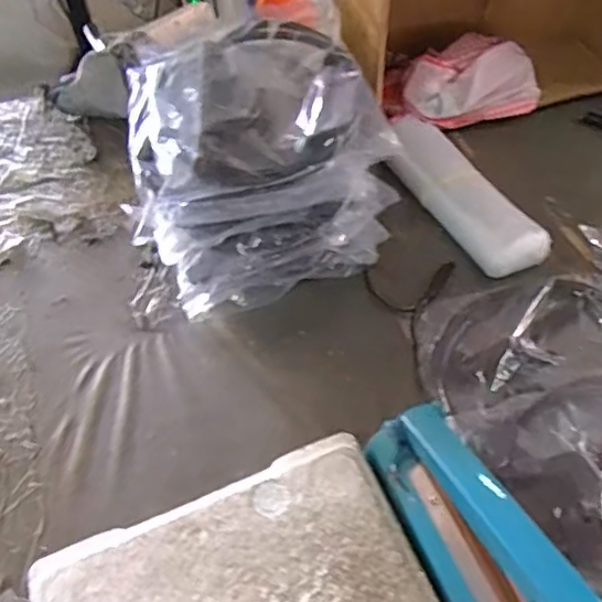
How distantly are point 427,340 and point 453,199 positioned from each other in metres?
0.20

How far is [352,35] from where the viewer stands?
0.85 meters

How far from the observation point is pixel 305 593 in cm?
49.9

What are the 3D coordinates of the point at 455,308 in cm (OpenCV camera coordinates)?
(17.3, 0.8, 72.0)

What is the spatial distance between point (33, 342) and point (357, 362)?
0.36 metres

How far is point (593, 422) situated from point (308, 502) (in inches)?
11.28

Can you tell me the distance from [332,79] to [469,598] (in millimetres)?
530

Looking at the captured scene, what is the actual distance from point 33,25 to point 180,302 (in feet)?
3.67

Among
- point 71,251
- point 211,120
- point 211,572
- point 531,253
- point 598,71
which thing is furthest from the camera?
point 598,71

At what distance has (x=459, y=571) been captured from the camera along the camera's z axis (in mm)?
491

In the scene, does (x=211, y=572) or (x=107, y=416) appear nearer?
(x=211, y=572)

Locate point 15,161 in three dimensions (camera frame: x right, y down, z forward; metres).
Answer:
(-0.389, -0.191, 0.913)

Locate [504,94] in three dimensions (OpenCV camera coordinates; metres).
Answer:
(0.283, -0.287, 0.899)

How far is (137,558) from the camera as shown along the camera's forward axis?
0.53 metres

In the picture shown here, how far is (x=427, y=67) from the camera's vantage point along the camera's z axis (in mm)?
849

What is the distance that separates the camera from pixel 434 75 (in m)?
0.85

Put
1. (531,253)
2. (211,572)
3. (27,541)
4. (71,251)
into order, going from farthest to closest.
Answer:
(71,251) → (531,253) → (27,541) → (211,572)

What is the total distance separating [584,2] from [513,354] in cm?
58.2

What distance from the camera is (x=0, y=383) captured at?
28.00 inches

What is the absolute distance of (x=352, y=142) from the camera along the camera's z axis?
662 mm

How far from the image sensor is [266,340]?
0.72m

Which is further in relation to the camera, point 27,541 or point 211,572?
point 27,541
